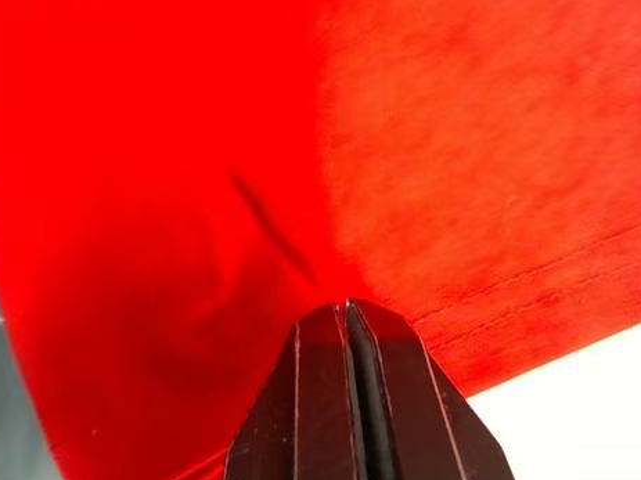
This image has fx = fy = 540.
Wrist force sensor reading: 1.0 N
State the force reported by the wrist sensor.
The wrist force sensor reads 1.0 N.
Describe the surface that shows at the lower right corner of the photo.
It is a plain, bright white surface.
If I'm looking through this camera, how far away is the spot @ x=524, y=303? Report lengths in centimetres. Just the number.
10.4
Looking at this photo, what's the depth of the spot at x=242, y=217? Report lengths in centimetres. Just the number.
10.0
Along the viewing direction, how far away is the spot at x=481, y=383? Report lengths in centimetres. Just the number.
10.2
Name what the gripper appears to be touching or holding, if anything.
Apparently a red cloth
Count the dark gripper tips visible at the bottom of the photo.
There are two dark gripper tips, pressed together.
